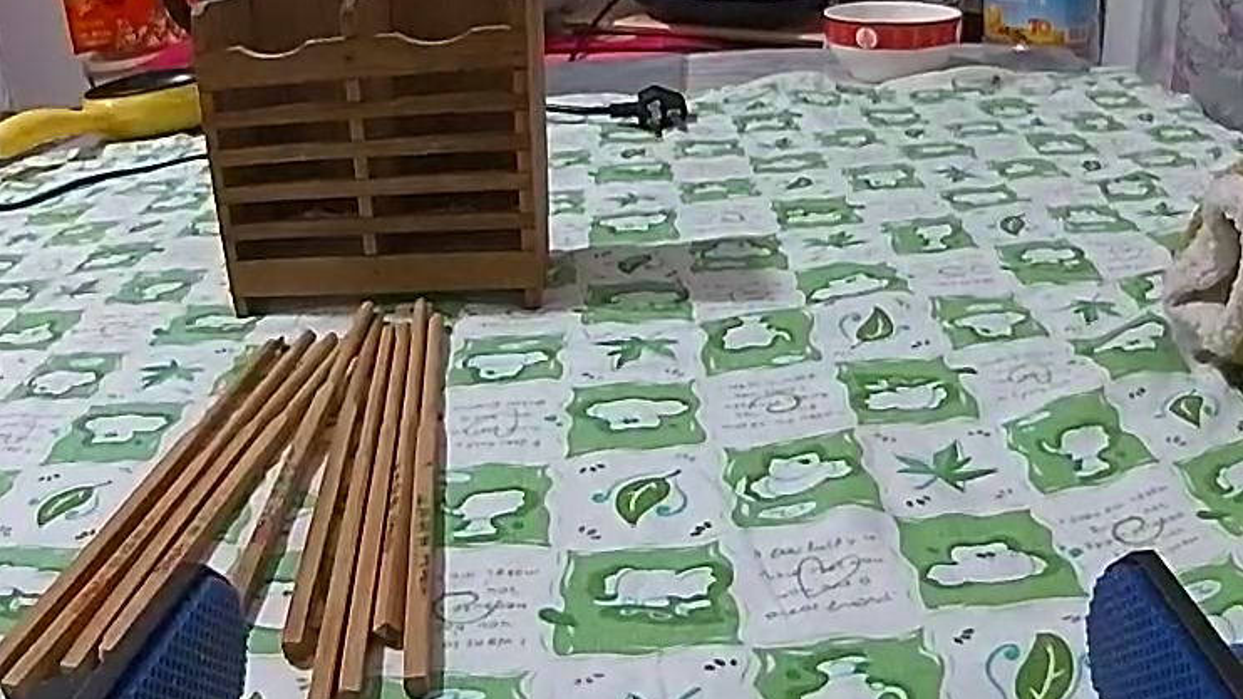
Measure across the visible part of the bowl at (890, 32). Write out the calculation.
Actual size ~ 11.3 cm
Edges: (826, 41), (959, 41)
Apparent size = 959 - 826 = 133 px
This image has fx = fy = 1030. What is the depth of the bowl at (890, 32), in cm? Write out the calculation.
Distance = focal length * actual size / apparent size = 1030 * 11.3 / 133 = 87.5 cm
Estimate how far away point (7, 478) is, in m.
0.298
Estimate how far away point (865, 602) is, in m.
0.246
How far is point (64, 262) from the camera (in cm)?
50.1
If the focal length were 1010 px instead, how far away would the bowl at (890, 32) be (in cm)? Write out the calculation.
Distance = focal length * actual size / apparent size = 1010 * 11.3 / 133 = 85.8 cm
